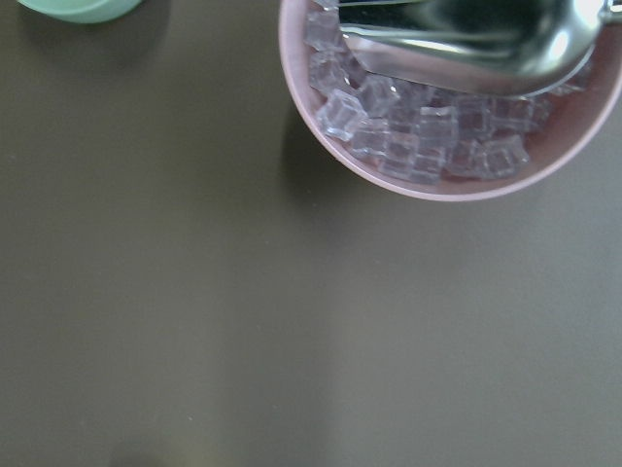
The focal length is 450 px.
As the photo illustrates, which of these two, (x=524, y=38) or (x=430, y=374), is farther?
(x=430, y=374)

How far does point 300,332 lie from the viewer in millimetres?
365

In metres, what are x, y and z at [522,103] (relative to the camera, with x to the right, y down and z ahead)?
(0.134, -0.082, 0.286)

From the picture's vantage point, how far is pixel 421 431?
0.355m

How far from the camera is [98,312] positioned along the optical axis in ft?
1.251

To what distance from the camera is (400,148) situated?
12.16 inches

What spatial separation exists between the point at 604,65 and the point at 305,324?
0.879 ft

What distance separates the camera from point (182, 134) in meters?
0.375

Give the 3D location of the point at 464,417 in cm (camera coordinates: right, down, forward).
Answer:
(11.9, 14.5, 35.2)

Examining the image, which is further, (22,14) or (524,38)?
(22,14)

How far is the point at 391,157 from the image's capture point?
311 mm

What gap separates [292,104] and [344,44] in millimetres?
82

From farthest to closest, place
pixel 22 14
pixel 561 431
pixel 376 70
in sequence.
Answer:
pixel 22 14, pixel 561 431, pixel 376 70

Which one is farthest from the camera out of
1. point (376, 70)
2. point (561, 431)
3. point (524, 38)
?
point (561, 431)

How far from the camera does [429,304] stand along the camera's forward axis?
0.355 meters

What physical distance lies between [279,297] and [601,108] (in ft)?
0.832

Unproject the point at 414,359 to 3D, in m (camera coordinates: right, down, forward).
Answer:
(0.081, 0.101, 0.356)

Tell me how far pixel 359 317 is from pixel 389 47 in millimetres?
201

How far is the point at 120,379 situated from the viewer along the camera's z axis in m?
0.379

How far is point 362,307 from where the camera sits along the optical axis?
1.181 ft

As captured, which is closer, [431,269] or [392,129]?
[392,129]

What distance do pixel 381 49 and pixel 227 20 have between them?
0.518 feet

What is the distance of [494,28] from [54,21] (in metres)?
0.357
